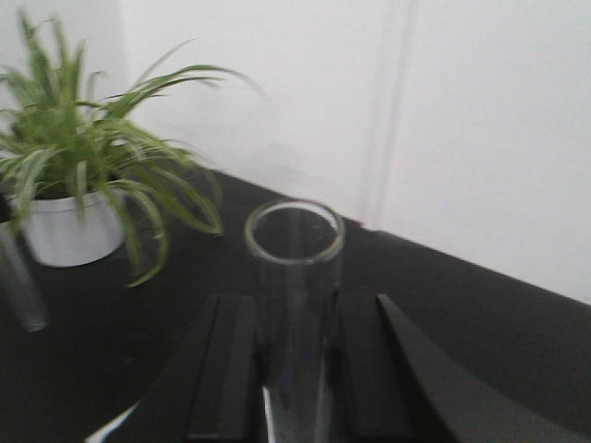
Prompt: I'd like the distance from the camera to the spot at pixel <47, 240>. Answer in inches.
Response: 27.7

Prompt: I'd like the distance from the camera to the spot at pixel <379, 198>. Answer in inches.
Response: 33.2

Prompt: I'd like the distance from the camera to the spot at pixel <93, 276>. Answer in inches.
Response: 28.2

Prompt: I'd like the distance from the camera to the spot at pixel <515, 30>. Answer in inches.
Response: 24.5

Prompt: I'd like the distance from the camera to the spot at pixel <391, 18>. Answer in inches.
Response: 28.2

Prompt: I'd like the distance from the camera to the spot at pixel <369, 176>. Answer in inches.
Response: 33.0

